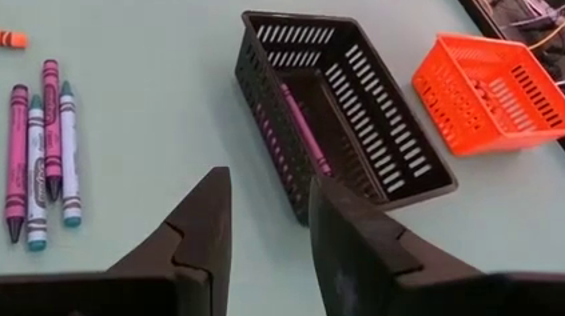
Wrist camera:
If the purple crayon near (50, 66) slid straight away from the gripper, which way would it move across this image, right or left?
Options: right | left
left

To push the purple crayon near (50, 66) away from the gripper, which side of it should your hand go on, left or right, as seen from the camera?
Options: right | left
right

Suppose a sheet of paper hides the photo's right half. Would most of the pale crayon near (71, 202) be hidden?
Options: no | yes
no

